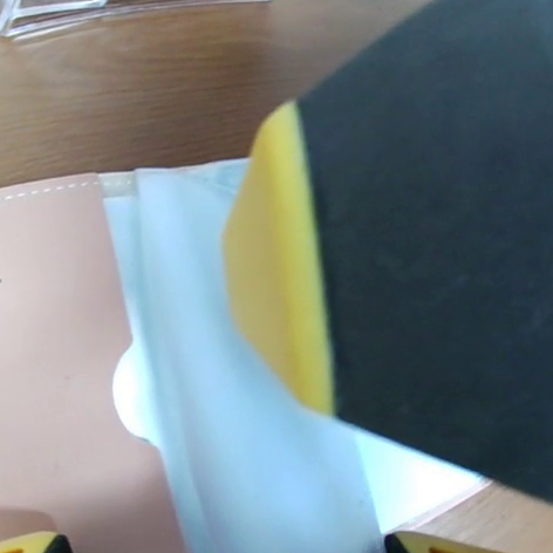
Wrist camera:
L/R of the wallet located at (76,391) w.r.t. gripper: left
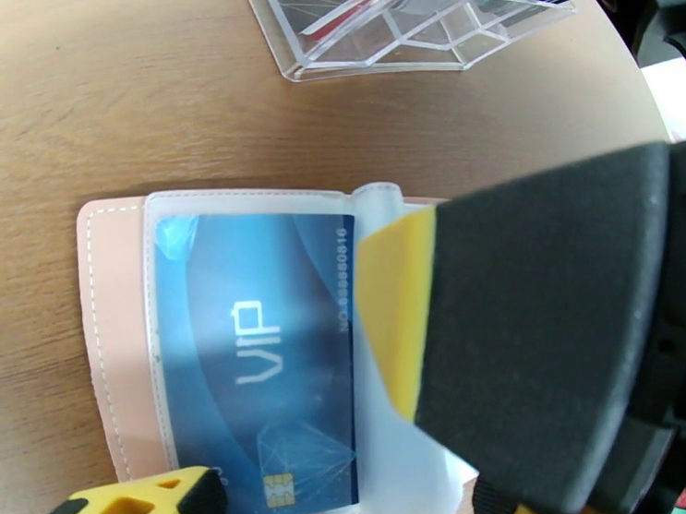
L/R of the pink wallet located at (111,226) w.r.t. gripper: left
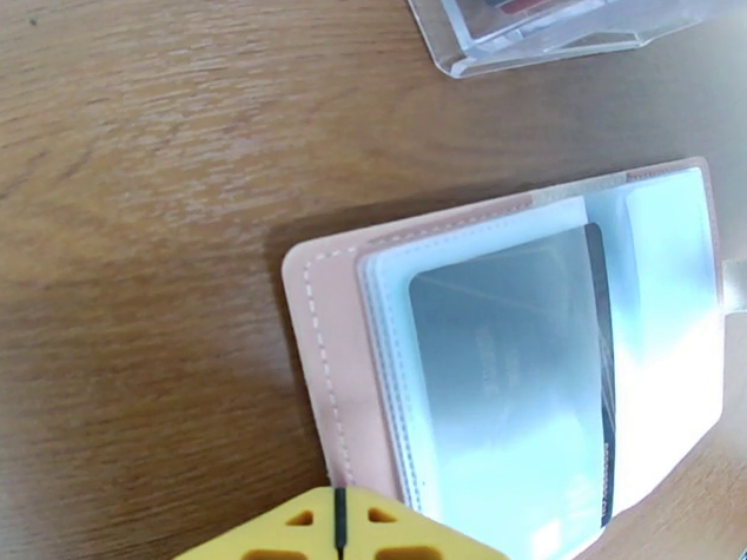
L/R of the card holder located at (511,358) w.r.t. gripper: right
